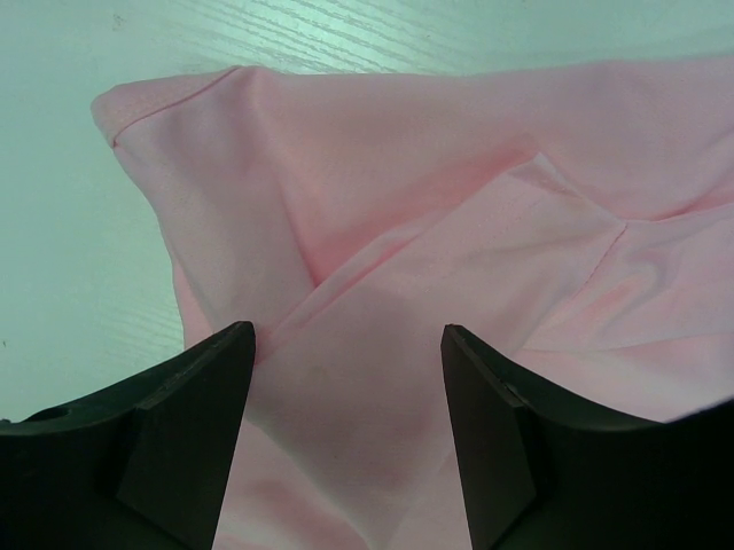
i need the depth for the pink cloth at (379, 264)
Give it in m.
0.171m
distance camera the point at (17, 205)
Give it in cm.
18.5cm
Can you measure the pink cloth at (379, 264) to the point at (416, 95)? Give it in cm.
7.0cm
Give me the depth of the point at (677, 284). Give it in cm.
19.1cm
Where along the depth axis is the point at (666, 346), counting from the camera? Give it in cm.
19.9cm
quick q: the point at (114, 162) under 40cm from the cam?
yes
